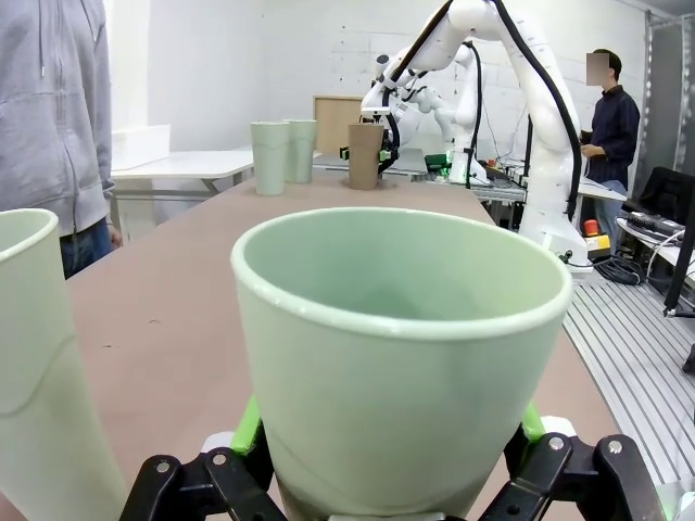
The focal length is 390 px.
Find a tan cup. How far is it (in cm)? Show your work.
Position in the image: (365, 135)
Opposite edges: (350, 156), (378, 156)
Apparent size = 378 - 350 = 28 px
Real size ~ 7.0 cm
Distance = focal length * real size / apparent size = 390 * 7.0 / 28 = 97.5 cm
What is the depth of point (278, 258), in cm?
11.0
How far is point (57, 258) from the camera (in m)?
0.12
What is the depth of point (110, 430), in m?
0.22
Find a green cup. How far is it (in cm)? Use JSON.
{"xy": [268, 135], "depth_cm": 78.7}
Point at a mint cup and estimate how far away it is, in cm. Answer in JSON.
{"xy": [399, 342], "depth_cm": 6.1}
